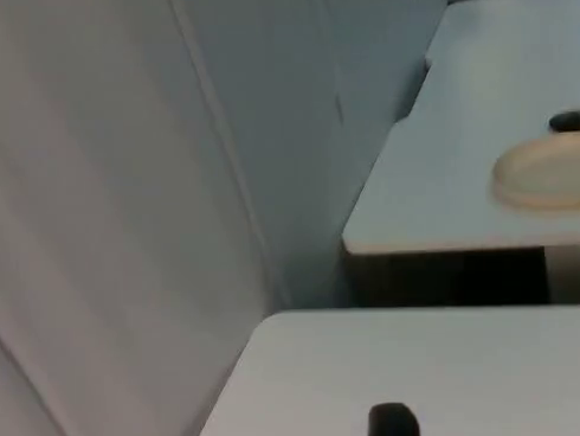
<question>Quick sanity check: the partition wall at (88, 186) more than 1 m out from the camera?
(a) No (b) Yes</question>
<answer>(a) No</answer>
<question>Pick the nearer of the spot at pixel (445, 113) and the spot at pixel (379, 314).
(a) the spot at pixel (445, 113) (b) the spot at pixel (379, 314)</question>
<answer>(b) the spot at pixel (379, 314)</answer>
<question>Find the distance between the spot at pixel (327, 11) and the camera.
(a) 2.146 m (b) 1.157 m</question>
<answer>(b) 1.157 m</answer>
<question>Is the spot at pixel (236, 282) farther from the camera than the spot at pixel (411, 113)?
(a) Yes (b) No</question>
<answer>(b) No</answer>
